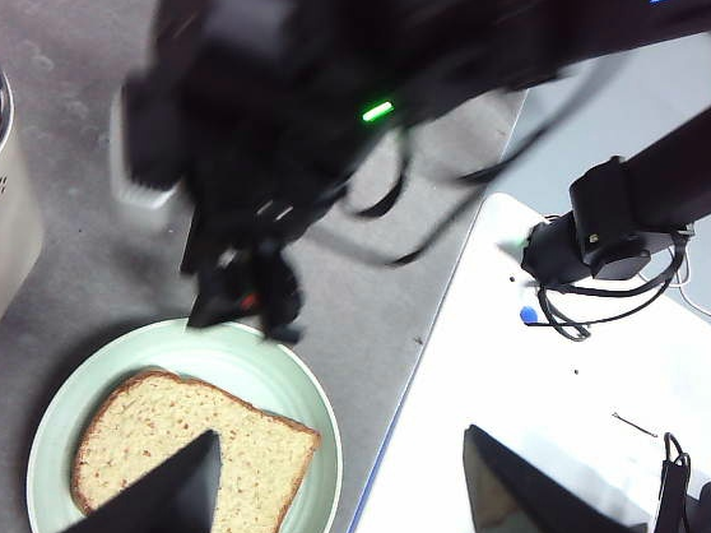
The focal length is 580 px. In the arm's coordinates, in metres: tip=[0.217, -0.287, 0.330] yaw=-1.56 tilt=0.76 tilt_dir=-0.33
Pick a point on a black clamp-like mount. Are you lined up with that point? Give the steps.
Black clamp-like mount: pixel (602, 232)
Going straight down, the gripper lands at: (206, 494)
Offset right in the image ≈ 0.272 m
Offset up in the image ≈ 0.190 m
Image right, in the arm's axes = (cos(yaw), sin(yaw)) = (cos(-1.56), sin(-1.56)) = (0.011, -1.000)
Image up, in the arm's axes = (-sin(yaw), cos(yaw)) = (1.000, 0.011)
Move = offset right · image right + offset up · image up = 0.272 · (0.011, -1.000) + 0.190 · (1.000, 0.011) = (0.193, -0.270) m
New position = tip + move = (0.217, -0.287) + (0.193, -0.270) = (0.410, -0.557) m
Length of the move = √(0.193² + (-0.270)²) = 0.332 m
Lined up (within 0.02 m)? 0.332 ≥ 0.02, so no
